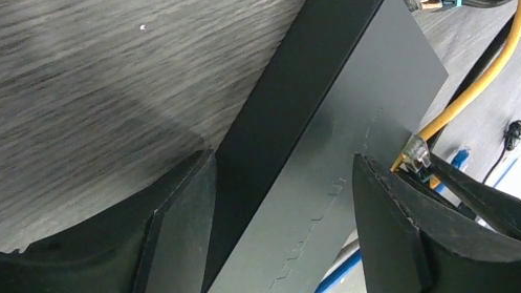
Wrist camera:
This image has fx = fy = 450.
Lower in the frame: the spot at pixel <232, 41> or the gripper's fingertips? the gripper's fingertips
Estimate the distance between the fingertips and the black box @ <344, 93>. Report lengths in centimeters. 2.9
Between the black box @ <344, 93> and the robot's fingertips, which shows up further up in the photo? the black box @ <344, 93>
